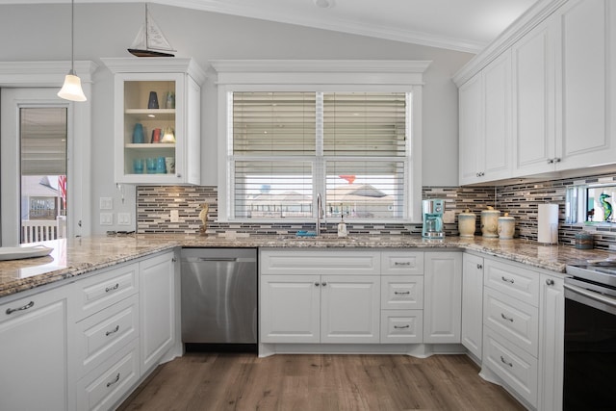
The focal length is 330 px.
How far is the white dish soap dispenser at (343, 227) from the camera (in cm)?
286.1
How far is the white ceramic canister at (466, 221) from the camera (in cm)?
289.8
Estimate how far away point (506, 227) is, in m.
2.68
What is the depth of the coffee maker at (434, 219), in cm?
283.4
